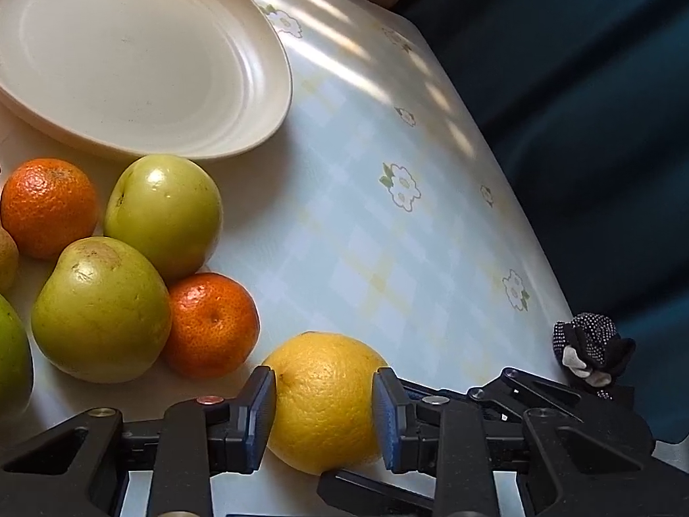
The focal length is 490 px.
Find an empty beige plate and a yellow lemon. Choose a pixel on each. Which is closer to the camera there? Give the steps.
Empty beige plate: pixel (120, 36), depth ≈ 22.8 cm
Yellow lemon: pixel (320, 396), depth ≈ 15.6 cm
Compare the depths: 15.6 < 22.8
Closer: yellow lemon
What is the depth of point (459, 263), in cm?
35.8
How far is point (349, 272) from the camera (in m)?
0.271
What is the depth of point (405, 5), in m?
0.586
